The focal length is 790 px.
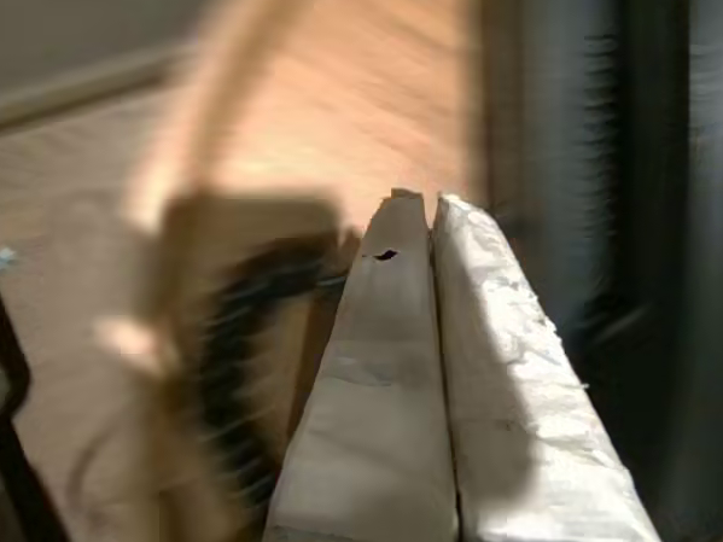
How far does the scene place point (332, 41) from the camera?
233 mm

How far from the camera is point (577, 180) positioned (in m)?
0.194

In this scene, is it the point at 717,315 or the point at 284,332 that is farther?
the point at 284,332

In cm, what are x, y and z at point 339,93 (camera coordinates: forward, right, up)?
(23.5, -0.6, 5.3)

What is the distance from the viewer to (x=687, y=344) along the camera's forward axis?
167mm

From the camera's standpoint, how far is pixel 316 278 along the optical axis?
0.729ft

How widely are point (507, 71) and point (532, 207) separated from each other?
0.125 ft

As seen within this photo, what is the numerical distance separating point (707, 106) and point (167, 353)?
0.146m

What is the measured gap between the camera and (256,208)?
227 mm

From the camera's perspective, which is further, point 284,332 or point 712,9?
point 284,332

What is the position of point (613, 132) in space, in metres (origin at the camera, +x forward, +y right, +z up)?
(0.185, 0.060, 0.033)

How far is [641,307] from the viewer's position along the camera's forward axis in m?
0.178

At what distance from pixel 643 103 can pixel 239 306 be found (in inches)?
4.49

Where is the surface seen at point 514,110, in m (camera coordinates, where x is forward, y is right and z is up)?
(0.201, 0.039, 0.041)

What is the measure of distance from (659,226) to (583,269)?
2.7 cm

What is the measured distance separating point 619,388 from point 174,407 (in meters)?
0.117

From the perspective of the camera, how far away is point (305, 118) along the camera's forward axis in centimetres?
23.4

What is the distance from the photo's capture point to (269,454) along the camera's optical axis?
221 mm

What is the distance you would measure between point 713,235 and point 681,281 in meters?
0.012

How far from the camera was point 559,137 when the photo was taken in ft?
0.639
